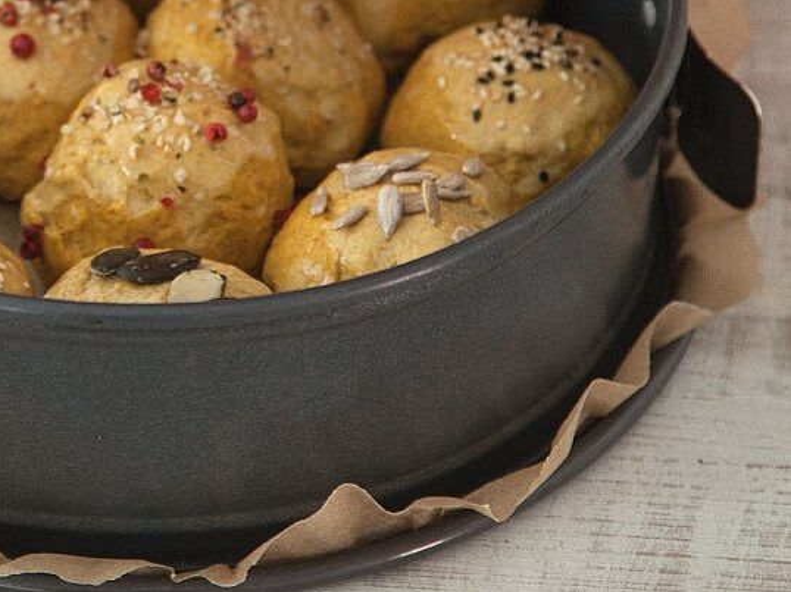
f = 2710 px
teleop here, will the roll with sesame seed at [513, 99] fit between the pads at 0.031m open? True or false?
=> false
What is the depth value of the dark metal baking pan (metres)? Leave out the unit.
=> 0.598
